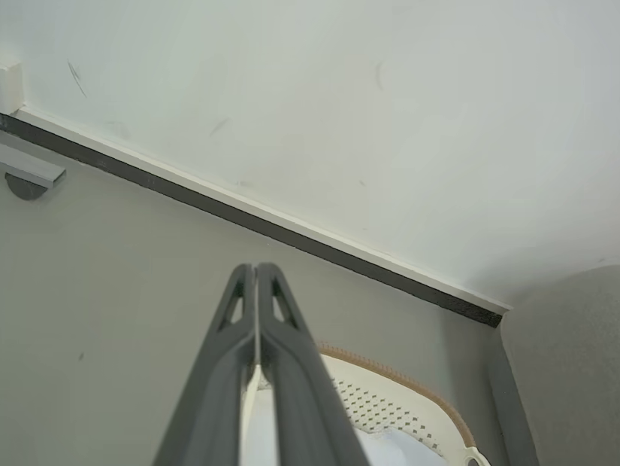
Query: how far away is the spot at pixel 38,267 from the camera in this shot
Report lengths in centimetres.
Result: 51 centimetres
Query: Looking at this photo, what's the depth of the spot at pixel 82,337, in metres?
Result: 0.47 metres
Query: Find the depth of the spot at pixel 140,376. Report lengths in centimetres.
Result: 47 centimetres
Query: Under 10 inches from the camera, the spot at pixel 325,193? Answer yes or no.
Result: No
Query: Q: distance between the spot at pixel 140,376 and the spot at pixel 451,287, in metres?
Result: 0.65 metres
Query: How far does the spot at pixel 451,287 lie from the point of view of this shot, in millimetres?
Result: 843 millimetres
